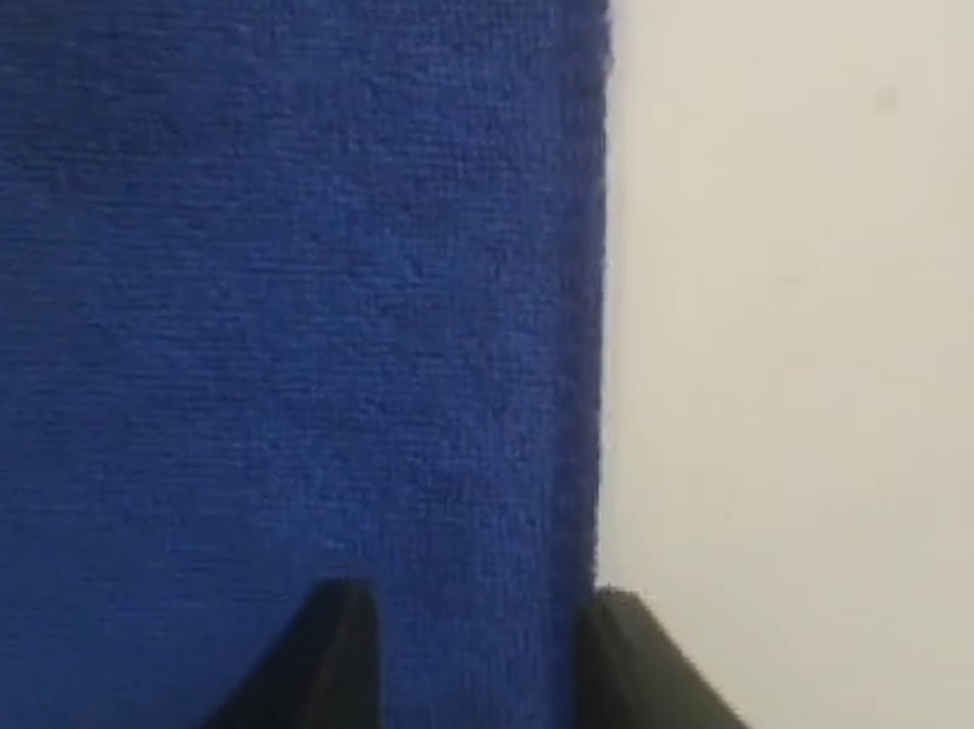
To line the gripper up with the blue towel at <148, 203>, it should move 3.7 cm to the left and 4.2 cm up.
Measured along the approach axis, the fingertips are short of the blue towel at <148, 203> by 3.3 cm.
